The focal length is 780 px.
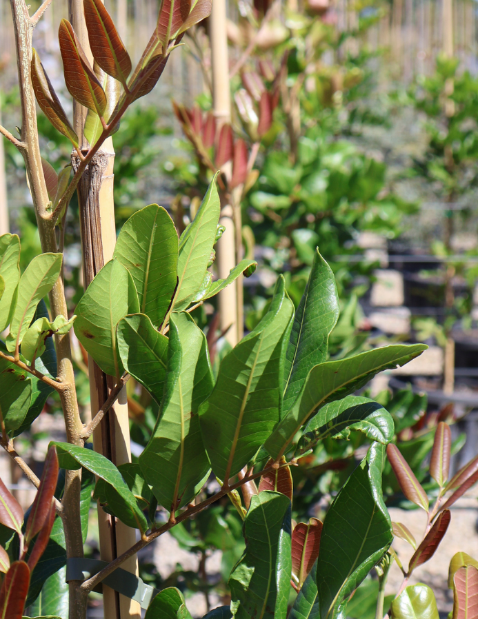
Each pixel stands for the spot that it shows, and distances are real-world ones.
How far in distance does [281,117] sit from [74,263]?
1600mm

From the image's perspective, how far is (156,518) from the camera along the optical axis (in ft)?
5.53

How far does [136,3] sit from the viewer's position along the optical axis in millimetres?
13191

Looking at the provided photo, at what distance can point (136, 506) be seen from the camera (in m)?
0.49

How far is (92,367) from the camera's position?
58cm

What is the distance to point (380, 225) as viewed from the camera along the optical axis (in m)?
2.15

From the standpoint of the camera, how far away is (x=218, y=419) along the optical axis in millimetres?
478

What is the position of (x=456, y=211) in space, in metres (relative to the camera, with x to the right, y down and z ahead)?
(1.23, -0.56, 4.42)

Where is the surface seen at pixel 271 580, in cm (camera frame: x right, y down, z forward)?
(2, 17, 49)

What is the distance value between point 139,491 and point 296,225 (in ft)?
5.03

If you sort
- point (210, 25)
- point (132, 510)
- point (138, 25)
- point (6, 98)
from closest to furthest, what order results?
point (132, 510) → point (210, 25) → point (6, 98) → point (138, 25)

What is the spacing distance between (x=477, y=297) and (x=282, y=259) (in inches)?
161

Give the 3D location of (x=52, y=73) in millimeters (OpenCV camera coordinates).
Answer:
(-977, -1238, 4114)

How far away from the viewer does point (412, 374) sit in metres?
4.80

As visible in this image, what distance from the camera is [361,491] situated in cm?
47

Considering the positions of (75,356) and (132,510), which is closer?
(132,510)

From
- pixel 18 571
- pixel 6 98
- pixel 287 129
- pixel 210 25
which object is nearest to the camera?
pixel 18 571

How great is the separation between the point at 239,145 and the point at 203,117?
139 millimetres

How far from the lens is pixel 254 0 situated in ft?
5.37

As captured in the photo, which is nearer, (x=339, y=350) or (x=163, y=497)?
(x=163, y=497)

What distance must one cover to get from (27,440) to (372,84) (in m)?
6.36

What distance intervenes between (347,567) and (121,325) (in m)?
0.21

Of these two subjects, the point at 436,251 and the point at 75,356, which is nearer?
the point at 75,356
